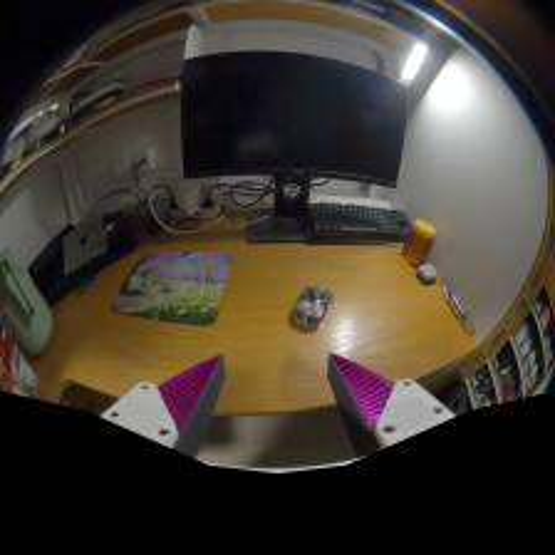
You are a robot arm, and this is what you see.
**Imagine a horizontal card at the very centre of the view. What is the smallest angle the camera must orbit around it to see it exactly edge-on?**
43°

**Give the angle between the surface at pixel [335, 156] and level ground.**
87°

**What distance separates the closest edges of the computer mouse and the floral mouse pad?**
5.5 in

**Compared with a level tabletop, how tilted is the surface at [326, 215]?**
14°

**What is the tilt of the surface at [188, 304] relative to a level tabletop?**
2°

